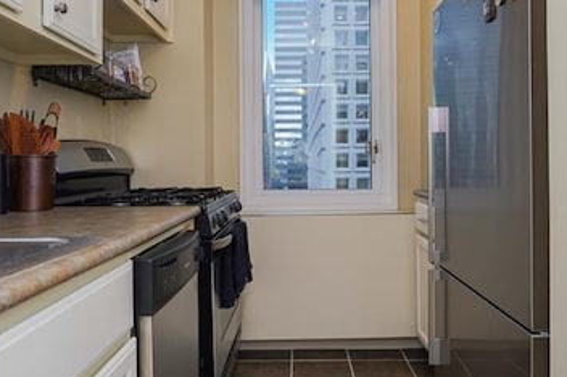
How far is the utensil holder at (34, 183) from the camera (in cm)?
156.2
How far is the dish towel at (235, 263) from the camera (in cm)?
203.0
